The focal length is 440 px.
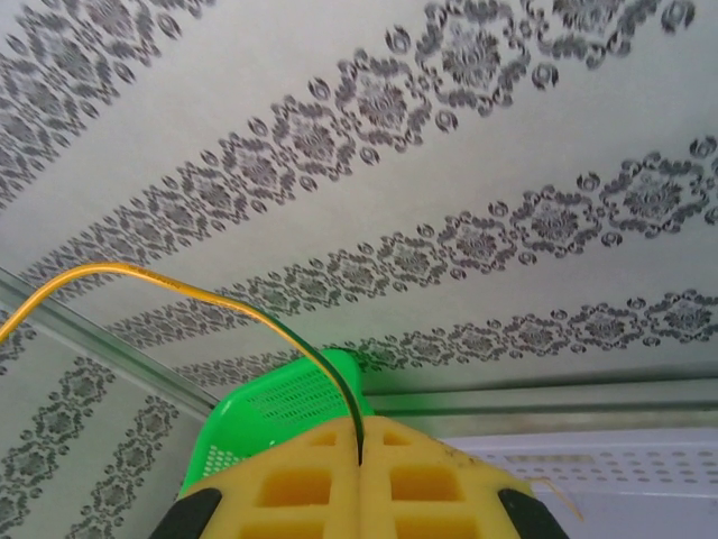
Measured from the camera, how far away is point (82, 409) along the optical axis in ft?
2.227

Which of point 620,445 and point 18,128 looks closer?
point 620,445

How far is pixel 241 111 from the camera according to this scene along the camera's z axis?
0.307 m

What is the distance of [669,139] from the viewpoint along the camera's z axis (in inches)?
9.62

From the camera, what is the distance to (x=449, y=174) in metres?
0.302

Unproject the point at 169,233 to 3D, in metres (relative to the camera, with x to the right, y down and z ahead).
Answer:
(-0.191, -0.042, 0.445)

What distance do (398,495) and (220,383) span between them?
29.20 inches

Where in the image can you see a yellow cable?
[167,282]

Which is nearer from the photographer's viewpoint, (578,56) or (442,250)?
(578,56)

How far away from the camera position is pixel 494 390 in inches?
20.17

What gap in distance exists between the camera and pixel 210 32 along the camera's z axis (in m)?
0.266

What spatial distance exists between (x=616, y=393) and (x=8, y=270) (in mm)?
773

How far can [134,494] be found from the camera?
711 mm

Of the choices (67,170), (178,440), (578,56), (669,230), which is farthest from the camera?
(178,440)

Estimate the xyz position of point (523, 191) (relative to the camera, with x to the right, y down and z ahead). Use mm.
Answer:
(110, -56, 296)

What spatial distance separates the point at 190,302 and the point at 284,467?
20.42 inches

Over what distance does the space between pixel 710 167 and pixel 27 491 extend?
836 mm

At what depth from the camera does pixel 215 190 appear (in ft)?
1.236
